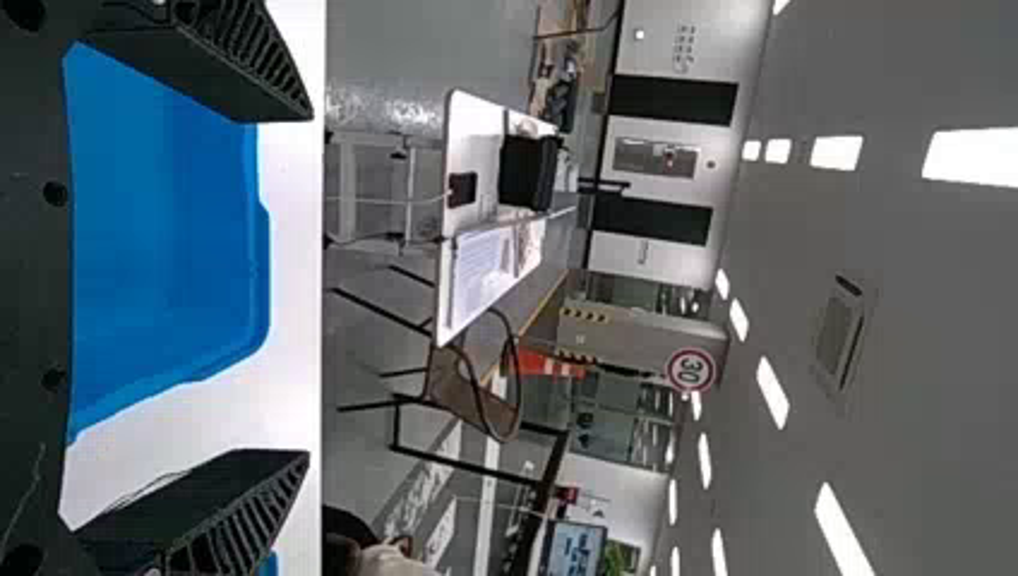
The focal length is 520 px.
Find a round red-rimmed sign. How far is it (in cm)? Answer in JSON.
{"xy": [690, 370], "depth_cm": 493.0}
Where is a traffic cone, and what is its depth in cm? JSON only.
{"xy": [534, 363], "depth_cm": 490.5}
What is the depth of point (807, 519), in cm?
398.3
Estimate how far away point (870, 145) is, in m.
4.066
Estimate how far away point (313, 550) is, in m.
0.719
